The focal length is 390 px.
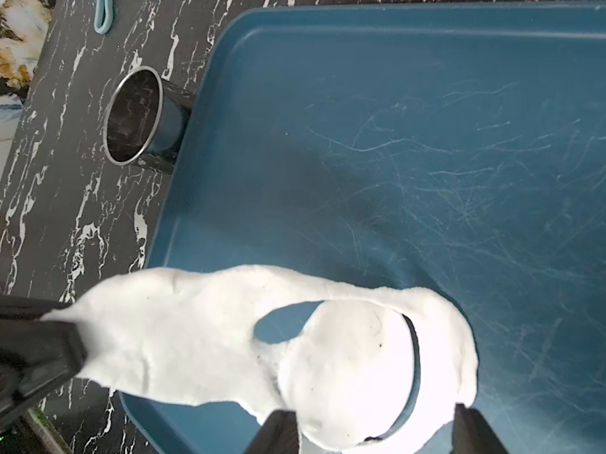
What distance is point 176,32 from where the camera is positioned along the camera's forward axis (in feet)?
1.161

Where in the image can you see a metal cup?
[143,116]

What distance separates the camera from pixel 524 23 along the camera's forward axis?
0.155 metres

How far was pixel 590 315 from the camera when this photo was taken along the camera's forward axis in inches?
5.00

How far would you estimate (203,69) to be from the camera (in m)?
0.321

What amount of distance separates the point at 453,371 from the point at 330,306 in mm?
61

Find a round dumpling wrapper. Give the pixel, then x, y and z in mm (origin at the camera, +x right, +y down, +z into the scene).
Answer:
[348,372], at (22, 62, 178)

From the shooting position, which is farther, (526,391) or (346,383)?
(346,383)

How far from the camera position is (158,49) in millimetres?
367

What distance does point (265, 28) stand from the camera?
0.896 feet

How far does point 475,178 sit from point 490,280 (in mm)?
43

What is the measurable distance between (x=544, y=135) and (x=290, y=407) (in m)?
0.154

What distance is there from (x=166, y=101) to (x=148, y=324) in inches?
7.13

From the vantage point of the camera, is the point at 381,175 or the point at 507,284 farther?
the point at 381,175

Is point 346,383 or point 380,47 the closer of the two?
point 346,383

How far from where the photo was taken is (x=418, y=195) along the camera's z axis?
17.9 centimetres

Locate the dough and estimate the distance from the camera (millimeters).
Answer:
(174, 336), 153 millimeters

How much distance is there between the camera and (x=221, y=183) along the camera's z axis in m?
0.277

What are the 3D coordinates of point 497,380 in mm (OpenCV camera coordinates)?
(79, 58, 146)

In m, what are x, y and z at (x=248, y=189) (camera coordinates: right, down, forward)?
(-0.032, -0.023, 0.259)
